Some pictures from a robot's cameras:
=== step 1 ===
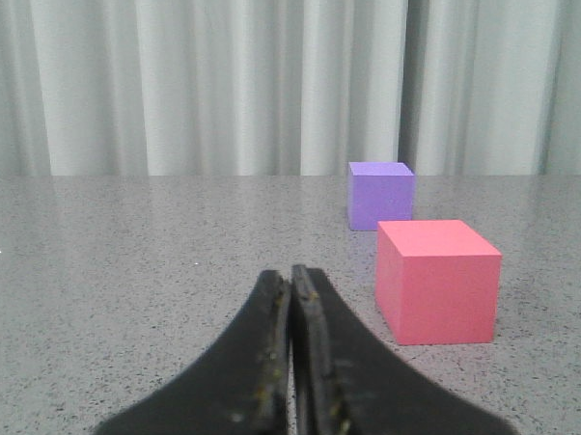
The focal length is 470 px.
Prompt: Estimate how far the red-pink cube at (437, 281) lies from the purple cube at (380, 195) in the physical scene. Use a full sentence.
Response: In the real scene, the purple cube at (380, 195) and the red-pink cube at (437, 281) are separated by 19.8cm, point to point.

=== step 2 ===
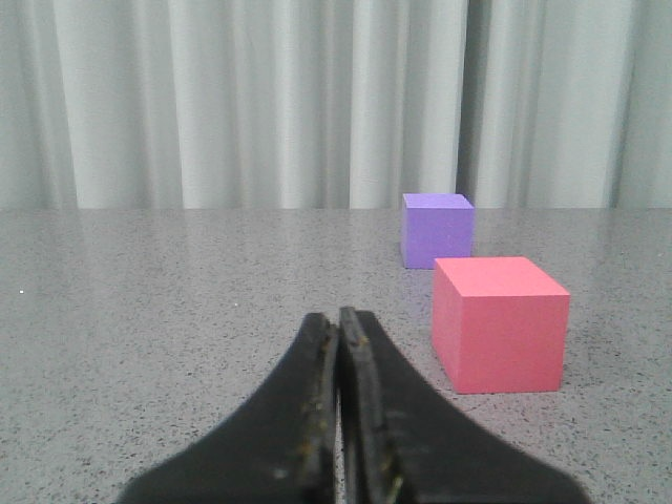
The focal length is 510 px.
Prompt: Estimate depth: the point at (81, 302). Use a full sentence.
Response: From where the picture was taken, the point at (81, 302) is about 42.4cm away.

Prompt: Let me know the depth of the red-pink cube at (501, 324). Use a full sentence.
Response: The range from the camera to the red-pink cube at (501, 324) is 28.7cm.

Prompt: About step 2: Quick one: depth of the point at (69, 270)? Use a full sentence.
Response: The point at (69, 270) lies at roughly 49.7cm from the camera.

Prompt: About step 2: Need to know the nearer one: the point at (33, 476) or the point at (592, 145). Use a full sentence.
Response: Of the point at (33, 476) and the point at (592, 145), nearest the camera position is the point at (33, 476).

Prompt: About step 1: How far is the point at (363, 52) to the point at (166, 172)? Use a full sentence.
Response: In the real scene, the point at (363, 52) and the point at (166, 172) are separated by 34.7cm, point to point.

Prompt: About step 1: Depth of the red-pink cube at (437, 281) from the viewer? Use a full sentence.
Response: The red-pink cube at (437, 281) lies at roughly 29.0cm from the camera.

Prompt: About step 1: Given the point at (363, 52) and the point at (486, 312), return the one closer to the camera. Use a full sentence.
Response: Of the point at (363, 52) and the point at (486, 312), the shallower in depth is the point at (486, 312).

